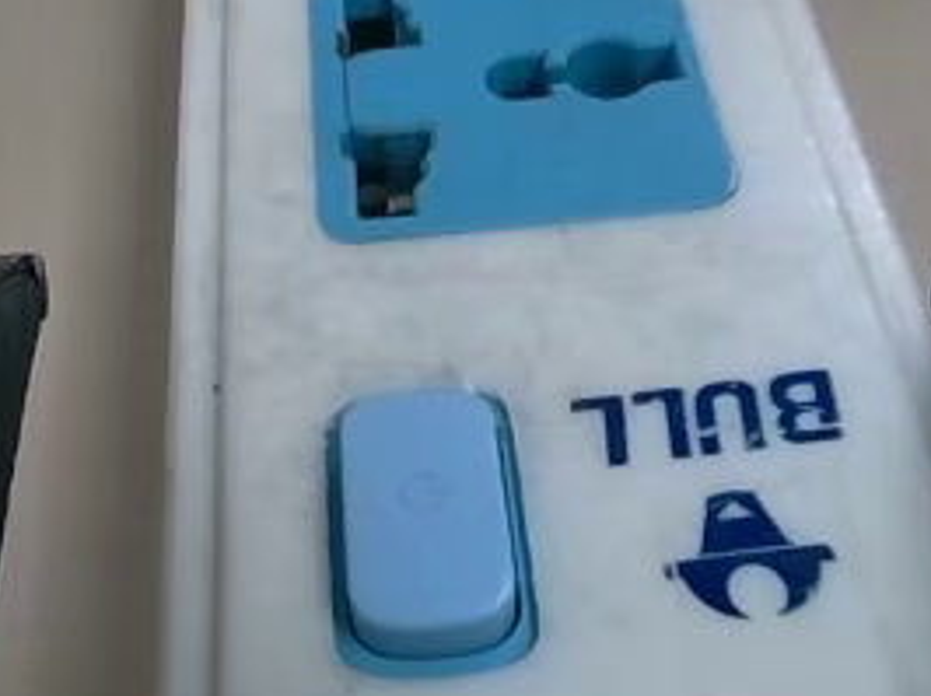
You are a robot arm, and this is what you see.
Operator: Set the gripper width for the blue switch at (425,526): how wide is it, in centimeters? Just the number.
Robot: 1.3
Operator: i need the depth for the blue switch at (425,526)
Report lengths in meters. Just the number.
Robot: 0.088
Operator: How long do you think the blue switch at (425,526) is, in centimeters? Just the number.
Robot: 1.9
